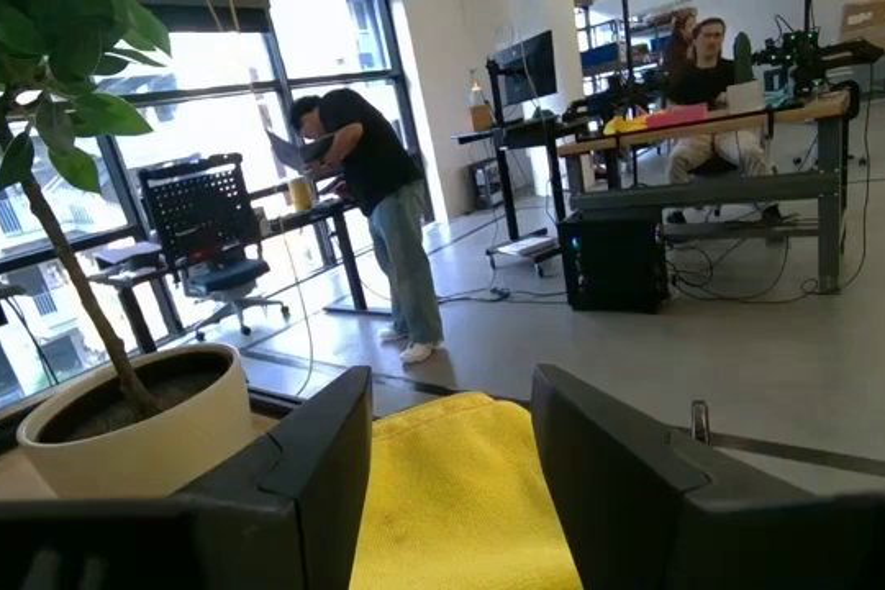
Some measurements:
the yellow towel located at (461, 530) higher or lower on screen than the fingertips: Lower.
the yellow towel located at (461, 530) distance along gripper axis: 91 mm.
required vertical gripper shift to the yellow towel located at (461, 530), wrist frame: Down 126 mm.
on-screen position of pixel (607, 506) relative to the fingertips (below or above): Below.
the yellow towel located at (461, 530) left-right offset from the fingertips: Right 14 mm.
